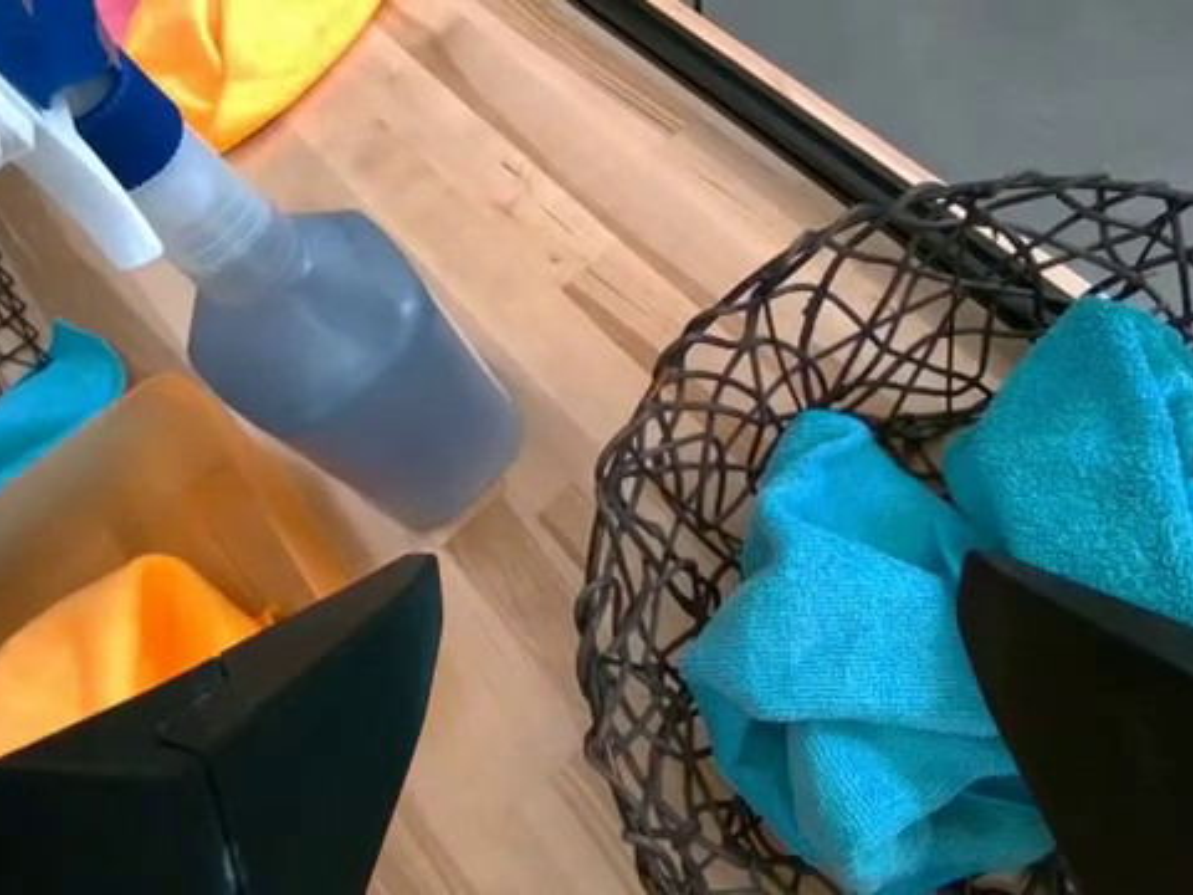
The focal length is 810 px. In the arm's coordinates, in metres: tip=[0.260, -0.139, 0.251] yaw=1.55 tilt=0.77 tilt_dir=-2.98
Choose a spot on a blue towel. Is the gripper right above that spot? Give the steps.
Blue towel: at (1112, 471)
Spot straight below the gripper: (759, 702)
Gap right in the picture: about 0.119 m
Gap up in the picture: about 0.069 m
Picture right, in the arm's axes = (cos(yaw), sin(yaw)) = (cos(1.55), sin(1.55)) = (0.021, 1.000)
Picture up, in the arm's axes = (-sin(yaw), cos(yaw)) = (-1.000, 0.021)
Move = gap right * picture right + gap up * picture up = 0.119 * (0.021, 1.000) + 0.069 * (-1.000, 0.021) = (-0.067, 0.120) m
Target = tip + move = (0.260, -0.139) + (-0.067, 0.120) = (0.193, -0.019) m
Distance to move = sqrt((-0.067)^2 + 0.120^2) = 0.137 m
Lined up (within 0.02 m)? 0.137 >= 0.02, so no
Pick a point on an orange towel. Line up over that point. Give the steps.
Orange towel: at (147, 622)
Spot straight below the gripper: (759, 702)
Gap right in the picture: about -0.273 m
Gap up in the picture: about 0.041 m
Picture right, in the arm's axes = (cos(yaw), sin(yaw)) = (cos(1.55), sin(1.55)) = (0.021, 1.000)
Picture up, in the arm's axes = (-sin(yaw), cos(yaw)) = (-1.000, 0.021)
Move = gap right * picture right + gap up * picture up = -0.273 * (0.021, 1.000) + 0.041 * (-1.000, 0.021) = (-0.047, -0.272) m
Target = tip + move = (0.260, -0.139) + (-0.047, -0.272) = (0.213, -0.411) m
Distance to move = sqrt((-0.047)^2 + (-0.272)^2) = 0.276 m
Lined up to begin with (within 0.02 m)? 0.276 >= 0.02, so no
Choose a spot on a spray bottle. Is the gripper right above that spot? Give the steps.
Spray bottle: at (329, 349)
Spot straight below the gripper: (759, 702)
Gap right in the picture: about -0.147 m
Gap up in the picture: about 0.121 m
Picture right, in the arm's axes = (cos(yaw), sin(yaw)) = (cos(1.55), sin(1.55)) = (0.021, 1.000)
Picture up, in the arm's axes = (-sin(yaw), cos(yaw)) = (-1.000, 0.021)
Move = gap right * picture right + gap up * picture up = -0.147 * (0.021, 1.000) + 0.121 * (-1.000, 0.021) = (-0.124, -0.144) m
Target = tip + move = (0.260, -0.139) + (-0.124, -0.144) = (0.136, -0.283) m
Distance to move = sqrt((-0.124)^2 + (-0.144)^2) = 0.190 m
Lined up (within 0.02 m)? 0.190 >= 0.02, so no
